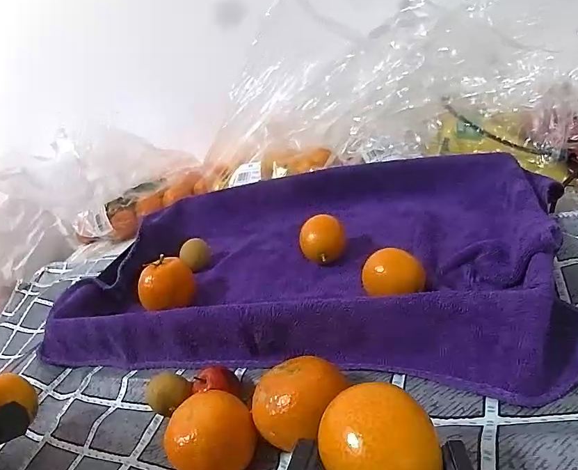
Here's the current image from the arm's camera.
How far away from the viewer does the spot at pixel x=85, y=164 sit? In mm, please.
~449 mm
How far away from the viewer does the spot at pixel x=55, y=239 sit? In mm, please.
~665 mm
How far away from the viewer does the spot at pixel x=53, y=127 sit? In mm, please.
~694 mm
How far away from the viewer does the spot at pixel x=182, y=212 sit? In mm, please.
~440 mm
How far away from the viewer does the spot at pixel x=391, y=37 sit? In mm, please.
~426 mm
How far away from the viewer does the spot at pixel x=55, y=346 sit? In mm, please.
~292 mm
